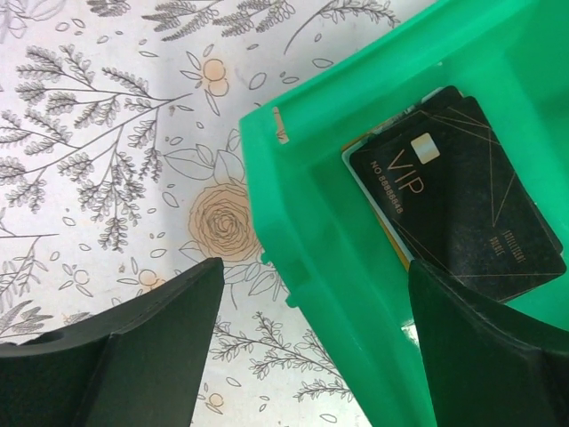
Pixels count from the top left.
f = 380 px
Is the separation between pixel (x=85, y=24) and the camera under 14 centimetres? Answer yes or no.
no
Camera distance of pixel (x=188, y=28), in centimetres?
18.2 centimetres
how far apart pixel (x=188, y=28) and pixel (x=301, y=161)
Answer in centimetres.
8.3 centimetres
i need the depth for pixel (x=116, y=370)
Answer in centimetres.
7.5 centimetres
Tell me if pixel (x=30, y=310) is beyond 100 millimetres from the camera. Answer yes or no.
yes
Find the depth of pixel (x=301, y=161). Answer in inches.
6.6 inches
